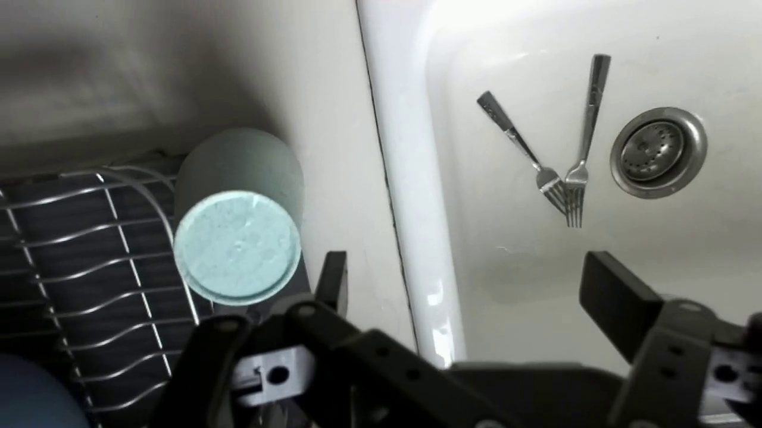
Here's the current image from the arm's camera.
Which one is closer up, the drain at [655, 151] or the dark blue bowl at [36, 395]?
=> Should be the dark blue bowl.
how wide would u say the drain at [655, 151] is
=> About 11.3 centimetres.
